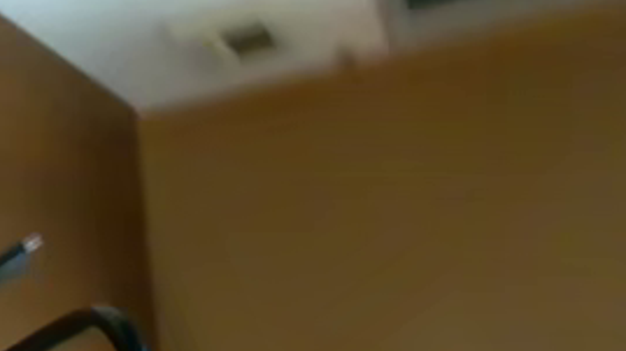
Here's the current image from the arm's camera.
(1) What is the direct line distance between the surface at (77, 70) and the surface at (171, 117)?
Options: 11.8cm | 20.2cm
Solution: 20.2cm
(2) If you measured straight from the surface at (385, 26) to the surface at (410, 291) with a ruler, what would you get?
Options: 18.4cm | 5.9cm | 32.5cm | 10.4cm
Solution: 32.5cm
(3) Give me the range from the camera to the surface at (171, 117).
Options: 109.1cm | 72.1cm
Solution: 109.1cm
